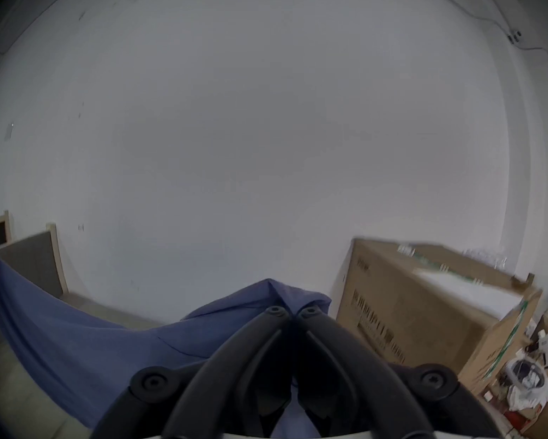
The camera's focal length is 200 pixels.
### Camera-to-spot at column 300, row 64 range?
[A] 62.4 cm
[B] 35.8 cm
[C] 20.5 cm
[D] 108.9 cm
A

### Camera-to-spot at column 401, row 234 range?
[A] 17.5 cm
[B] 8.3 cm
[C] 36.8 cm
[D] 77.4 cm
D

### Camera-to-spot at column 413, row 355 range?
[A] 13.2 cm
[B] 32.5 cm
[C] 20.7 cm
[D] 8.4 cm
B

### Camera-to-spot at column 269, row 192 range?
[A] 141.9 cm
[B] 17.9 cm
[C] 35.7 cm
[D] 71.1 cm
D

### Camera-to-spot at column 334, row 221 range?
[A] 74.5 cm
[B] 159.0 cm
[C] 339.6 cm
[D] 34.9 cm
A

### Camera-to-spot at column 176, row 263 range?
[A] 73.9 cm
[B] 42.2 cm
A

### Give me the depth of the spot at column 182, row 267.
[A] 74.4 cm
[B] 148.7 cm
[C] 297.3 cm
A

### If I drew a straight line from the spot at column 401, row 234 to the spot at column 182, row 267, how long would it be?
[A] 94.0 cm
[B] 45.8 cm
[C] 65.6 cm
[D] 134.6 cm
A

